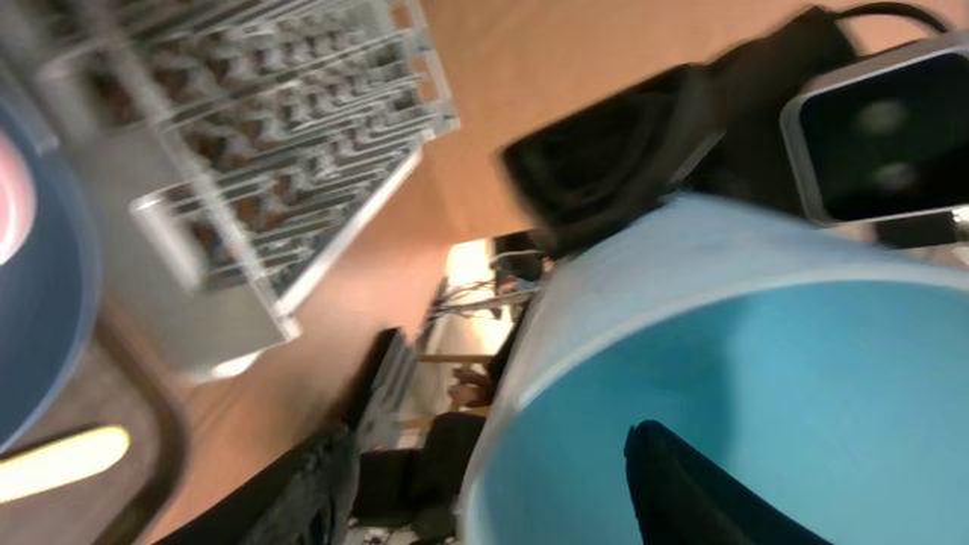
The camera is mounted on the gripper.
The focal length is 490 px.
forward TCP travel left to the yellow spoon (inches)	4.5
measured fingertip distance to the dark blue plate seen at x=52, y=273 (inches)	10.0
the yellow spoon left/right of gripper	left
